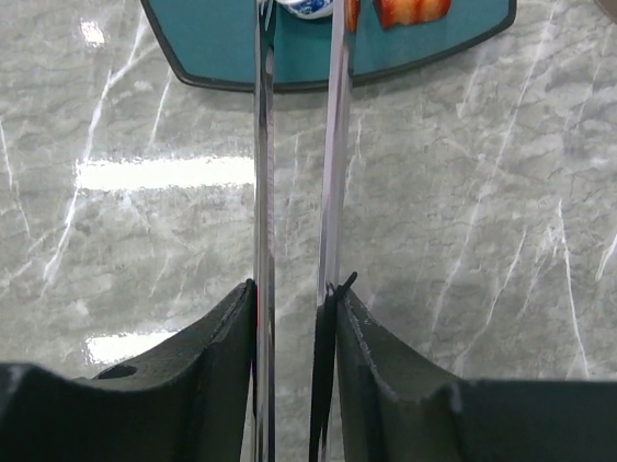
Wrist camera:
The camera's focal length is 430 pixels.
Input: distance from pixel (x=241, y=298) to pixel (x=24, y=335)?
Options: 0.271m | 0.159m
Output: 0.159m
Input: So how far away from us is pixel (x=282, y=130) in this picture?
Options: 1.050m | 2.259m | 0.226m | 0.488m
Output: 0.226m
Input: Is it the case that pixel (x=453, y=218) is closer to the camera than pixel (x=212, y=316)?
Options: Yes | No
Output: No
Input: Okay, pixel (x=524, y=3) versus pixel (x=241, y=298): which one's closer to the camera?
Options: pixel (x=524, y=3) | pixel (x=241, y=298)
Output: pixel (x=241, y=298)
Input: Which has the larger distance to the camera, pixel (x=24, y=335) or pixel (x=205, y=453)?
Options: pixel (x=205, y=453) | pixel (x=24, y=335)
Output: pixel (x=24, y=335)
